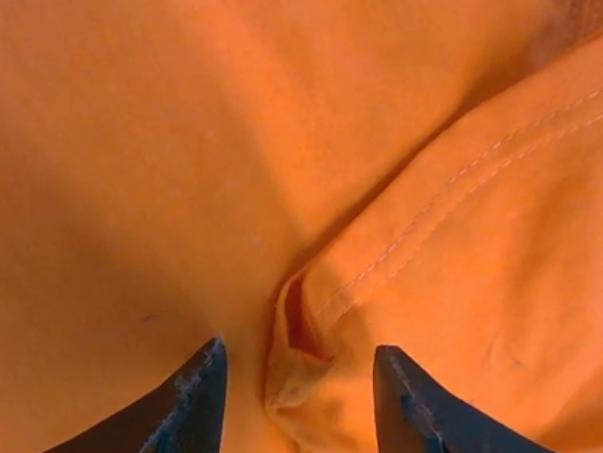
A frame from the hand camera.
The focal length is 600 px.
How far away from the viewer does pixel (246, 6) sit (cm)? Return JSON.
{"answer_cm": 13.5}
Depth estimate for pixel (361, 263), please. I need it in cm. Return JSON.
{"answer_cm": 15.4}
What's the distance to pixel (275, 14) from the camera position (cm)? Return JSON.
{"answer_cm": 13.8}
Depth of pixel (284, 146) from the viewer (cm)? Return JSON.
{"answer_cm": 14.5}
